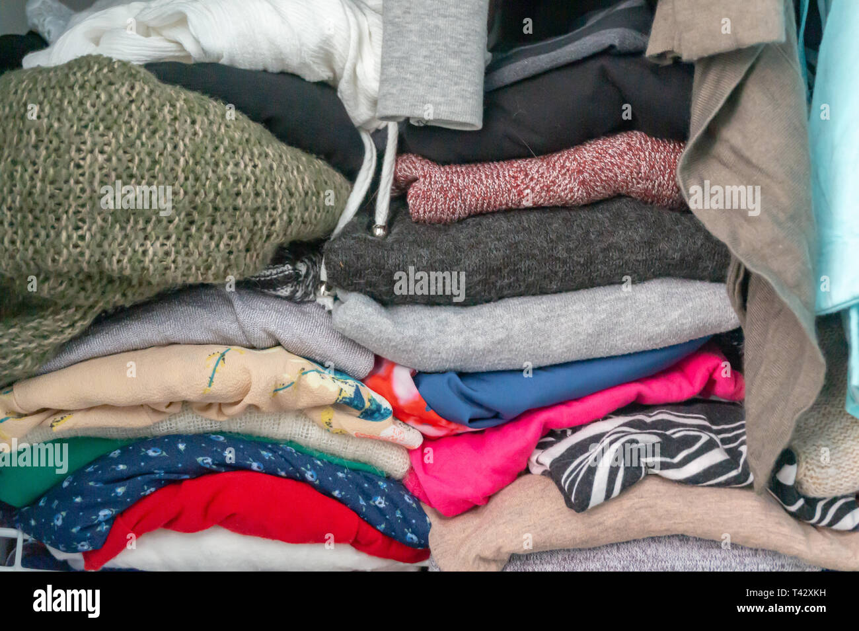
Need the blue folded garment near [197, 458]'s length. [cm] Roughly is fine. Approx. 27 centimetres.
Give an estimate of the distance between the black folded garment near [524, 252] and the red folded garment near [251, 515]. [cm] Roughly is fine. Approx. 26 centimetres.
From this vantage point, how far off is the black folded garment near [524, 252] in cm? Roughly is fine. Approx. 64 centimetres.
what length is the black folded garment near [524, 252]
[cm] Roughly is fine. Approx. 28 centimetres.
